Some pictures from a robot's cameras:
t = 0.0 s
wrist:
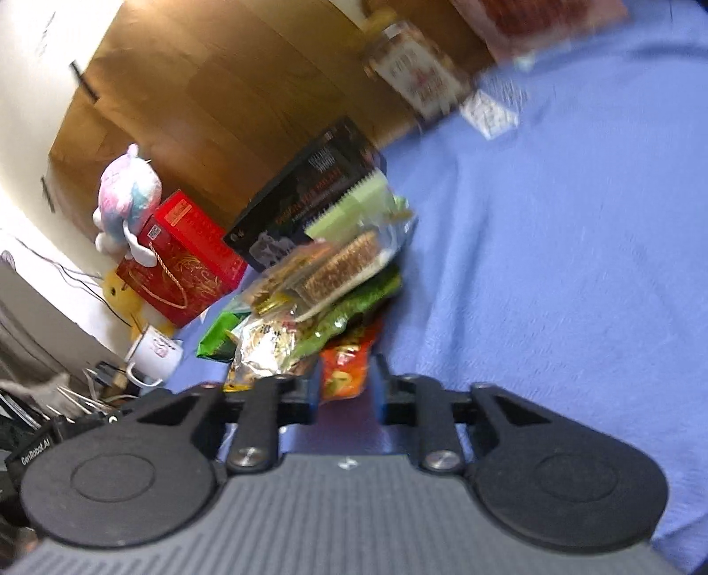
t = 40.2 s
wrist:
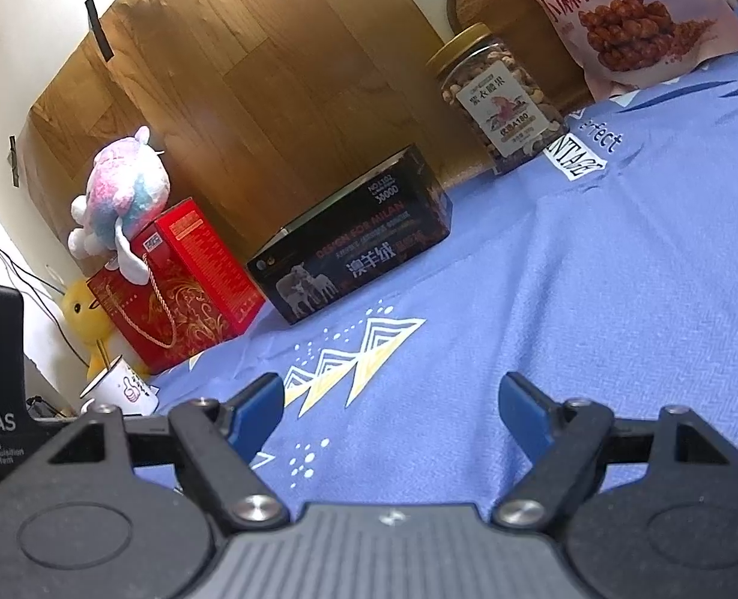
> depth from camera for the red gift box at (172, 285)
The depth is 57 cm.
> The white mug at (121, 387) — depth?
It's about 52 cm away.
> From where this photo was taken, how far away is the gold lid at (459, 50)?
Roughly 41 cm from the viewpoint.
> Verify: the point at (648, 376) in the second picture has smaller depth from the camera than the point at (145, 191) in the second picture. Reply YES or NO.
YES
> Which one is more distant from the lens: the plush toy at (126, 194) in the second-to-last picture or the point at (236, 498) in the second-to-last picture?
The more distant is the plush toy at (126, 194) in the second-to-last picture.
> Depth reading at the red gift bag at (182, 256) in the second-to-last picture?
The depth is 51 cm.
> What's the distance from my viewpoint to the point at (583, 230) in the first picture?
Roughly 12 cm from the viewpoint.
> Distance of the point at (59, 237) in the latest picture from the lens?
About 72 cm.
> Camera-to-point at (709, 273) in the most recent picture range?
16 cm, roughly.
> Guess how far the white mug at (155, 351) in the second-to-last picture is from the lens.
49 cm or so.
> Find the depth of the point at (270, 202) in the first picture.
The point at (270, 202) in the first picture sits about 36 cm away.
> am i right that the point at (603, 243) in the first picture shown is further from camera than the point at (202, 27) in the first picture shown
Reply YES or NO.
NO
